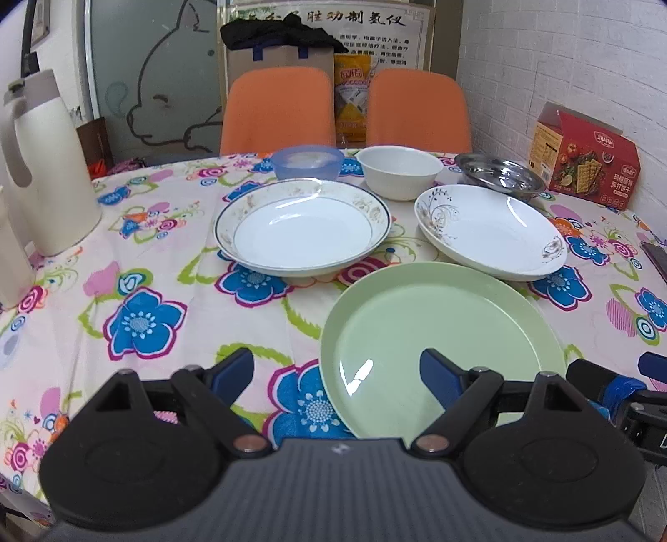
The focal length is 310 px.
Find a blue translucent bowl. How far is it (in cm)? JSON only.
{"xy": [304, 160], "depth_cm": 44.2}
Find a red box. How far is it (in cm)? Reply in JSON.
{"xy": [580, 155], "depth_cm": 41.6}
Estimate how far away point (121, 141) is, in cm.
125.5
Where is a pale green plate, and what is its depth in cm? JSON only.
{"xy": [406, 309], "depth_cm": 25.1}
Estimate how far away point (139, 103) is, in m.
1.152
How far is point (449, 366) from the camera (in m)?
0.115
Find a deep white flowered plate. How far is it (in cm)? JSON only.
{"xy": [295, 226], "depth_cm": 33.7}
